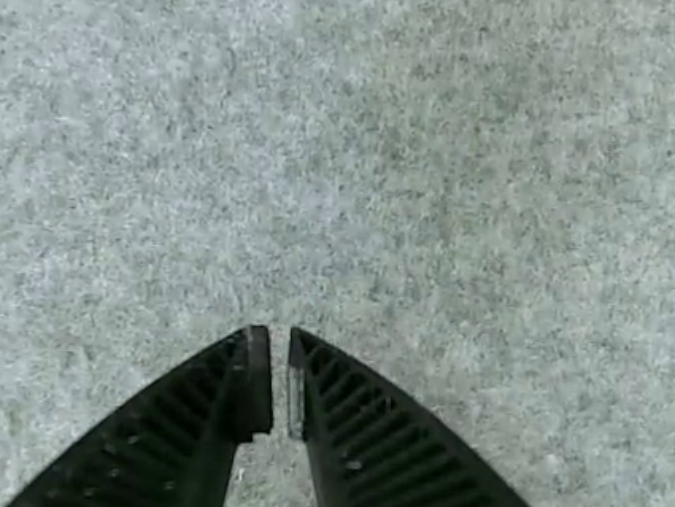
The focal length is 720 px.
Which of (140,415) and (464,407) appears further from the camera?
(464,407)

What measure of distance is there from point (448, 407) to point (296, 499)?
0.06m

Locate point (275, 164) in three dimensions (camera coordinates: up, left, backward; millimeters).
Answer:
(28, 19, -224)

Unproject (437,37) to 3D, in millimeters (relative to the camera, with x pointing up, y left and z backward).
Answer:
(70, -32, -234)

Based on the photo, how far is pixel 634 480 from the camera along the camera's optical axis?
10.27 inches

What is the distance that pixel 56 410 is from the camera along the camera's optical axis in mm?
212

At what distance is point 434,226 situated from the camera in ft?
0.78

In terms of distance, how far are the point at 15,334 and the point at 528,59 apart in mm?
184

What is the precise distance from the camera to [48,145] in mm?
207

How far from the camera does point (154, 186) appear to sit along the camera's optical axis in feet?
0.71

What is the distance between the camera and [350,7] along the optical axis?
227 millimetres

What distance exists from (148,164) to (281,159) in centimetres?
4.1

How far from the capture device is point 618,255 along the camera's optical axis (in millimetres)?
254

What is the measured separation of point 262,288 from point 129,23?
0.09 metres

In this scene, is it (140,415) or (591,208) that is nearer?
(140,415)

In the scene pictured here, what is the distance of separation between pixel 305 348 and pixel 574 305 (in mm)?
147

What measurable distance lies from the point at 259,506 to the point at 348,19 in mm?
156

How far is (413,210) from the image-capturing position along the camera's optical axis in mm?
237

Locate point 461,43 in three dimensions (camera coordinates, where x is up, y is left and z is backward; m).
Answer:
(0.068, -0.040, -0.236)

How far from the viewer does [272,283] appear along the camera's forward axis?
0.742ft
